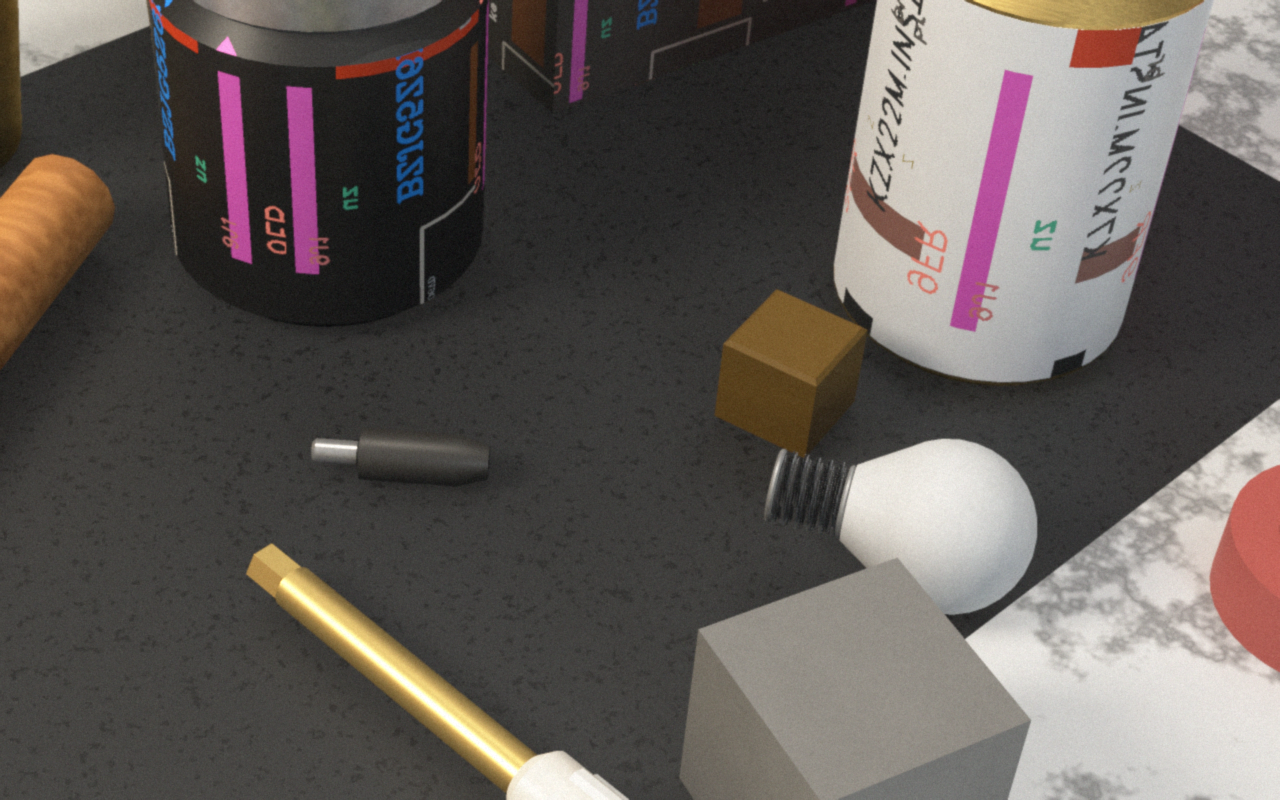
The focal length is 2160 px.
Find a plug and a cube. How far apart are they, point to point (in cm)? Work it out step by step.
Plug: pixel (409, 457), depth ≈ 48.3 cm
Cube: pixel (790, 372), depth ≈ 49.2 cm
Difference across the image ≈ 8.8 cm
Depth difference = 49.2 - 48.3 = 0.9 cm
Distance = √(difference across the image² + depth difference²) = √(8.8² + 0.9²) = 8.8 cm
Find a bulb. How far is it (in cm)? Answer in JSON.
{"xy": [920, 516], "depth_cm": 44.9}
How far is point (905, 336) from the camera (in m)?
0.523
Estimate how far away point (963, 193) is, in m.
0.490
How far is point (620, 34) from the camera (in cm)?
59.9
